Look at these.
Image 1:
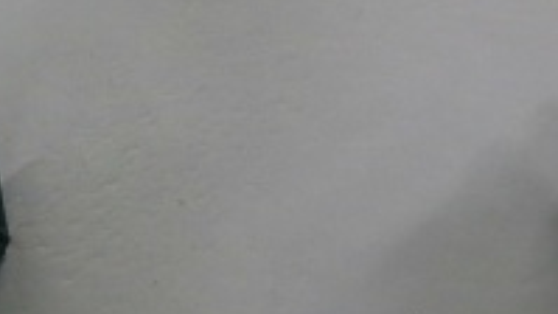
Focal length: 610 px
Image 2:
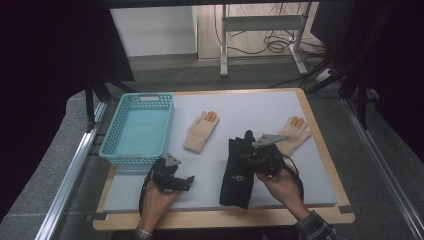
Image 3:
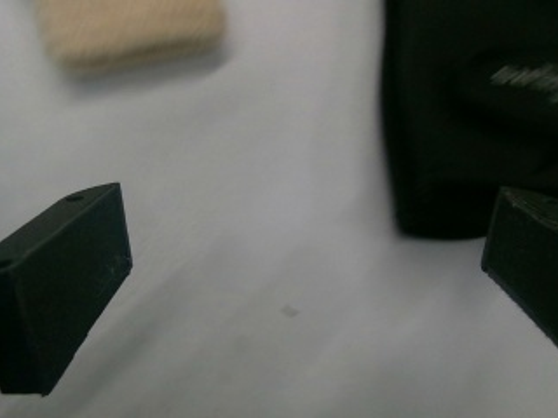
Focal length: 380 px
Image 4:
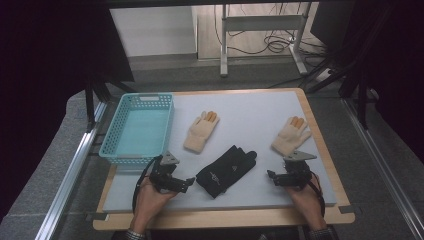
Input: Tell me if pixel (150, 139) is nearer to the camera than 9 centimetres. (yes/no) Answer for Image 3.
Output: no
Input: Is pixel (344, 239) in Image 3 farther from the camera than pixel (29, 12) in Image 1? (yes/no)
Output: yes
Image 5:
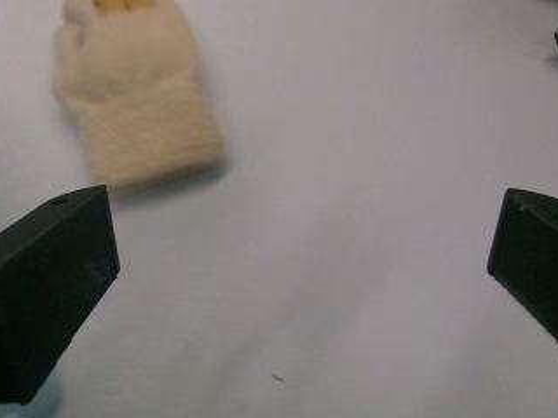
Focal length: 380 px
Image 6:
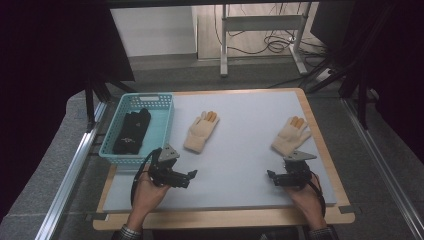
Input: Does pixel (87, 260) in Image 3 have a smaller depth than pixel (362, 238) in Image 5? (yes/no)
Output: yes
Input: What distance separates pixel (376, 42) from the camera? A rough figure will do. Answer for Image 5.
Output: around 28 centimetres
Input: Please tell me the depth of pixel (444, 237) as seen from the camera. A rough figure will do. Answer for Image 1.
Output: around 10 centimetres
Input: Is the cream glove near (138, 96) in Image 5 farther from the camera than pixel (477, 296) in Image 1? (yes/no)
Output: yes
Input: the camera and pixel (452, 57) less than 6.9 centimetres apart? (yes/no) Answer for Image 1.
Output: no
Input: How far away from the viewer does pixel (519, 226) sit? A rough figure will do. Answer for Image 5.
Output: around 7 centimetres
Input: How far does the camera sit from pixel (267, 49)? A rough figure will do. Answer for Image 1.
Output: around 11 centimetres
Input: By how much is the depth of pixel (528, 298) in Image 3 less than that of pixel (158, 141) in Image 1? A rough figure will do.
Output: 3 centimetres
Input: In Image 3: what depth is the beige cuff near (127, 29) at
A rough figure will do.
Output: around 14 centimetres
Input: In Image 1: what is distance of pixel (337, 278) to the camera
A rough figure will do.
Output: around 9 centimetres
